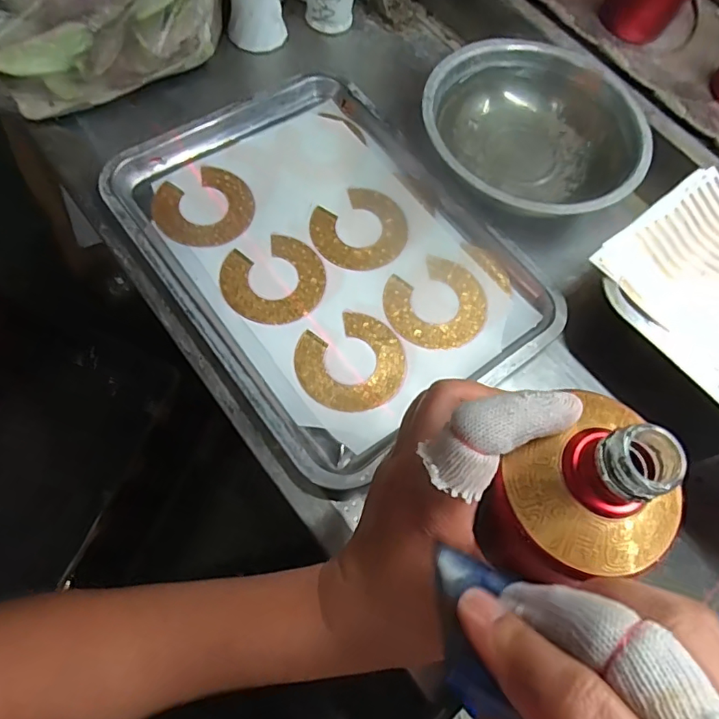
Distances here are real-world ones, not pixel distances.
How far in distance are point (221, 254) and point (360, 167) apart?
156 mm

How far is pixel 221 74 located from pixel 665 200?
0.437 m

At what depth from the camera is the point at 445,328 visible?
42.5 cm

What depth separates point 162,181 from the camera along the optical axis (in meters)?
0.457

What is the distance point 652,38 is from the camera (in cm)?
57.3

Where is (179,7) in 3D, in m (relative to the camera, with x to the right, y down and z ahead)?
(-0.156, -0.304, 0.452)

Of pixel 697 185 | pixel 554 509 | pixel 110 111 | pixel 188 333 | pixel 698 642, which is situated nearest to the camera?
pixel 698 642

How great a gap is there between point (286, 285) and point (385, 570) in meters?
0.265

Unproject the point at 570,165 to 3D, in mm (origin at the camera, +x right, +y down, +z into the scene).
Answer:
(203, -187, 502)

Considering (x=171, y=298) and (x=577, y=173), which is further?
(x=577, y=173)

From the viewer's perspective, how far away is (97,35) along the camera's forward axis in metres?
0.434

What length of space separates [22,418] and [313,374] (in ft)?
1.787

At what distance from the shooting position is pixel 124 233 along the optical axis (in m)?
0.410

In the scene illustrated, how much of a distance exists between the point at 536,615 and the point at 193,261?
363 millimetres

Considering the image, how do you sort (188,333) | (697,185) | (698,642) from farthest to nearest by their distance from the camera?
(697,185)
(188,333)
(698,642)

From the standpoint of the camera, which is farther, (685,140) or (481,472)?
(685,140)

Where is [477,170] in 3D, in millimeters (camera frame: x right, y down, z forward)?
(110, -177, 487)

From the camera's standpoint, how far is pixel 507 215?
0.474 m

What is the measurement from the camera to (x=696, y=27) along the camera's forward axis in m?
0.588

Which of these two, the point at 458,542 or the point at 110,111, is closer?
the point at 458,542

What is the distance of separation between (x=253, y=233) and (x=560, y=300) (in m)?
0.264

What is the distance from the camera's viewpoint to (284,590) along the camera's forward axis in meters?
0.254

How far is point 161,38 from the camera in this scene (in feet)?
1.472
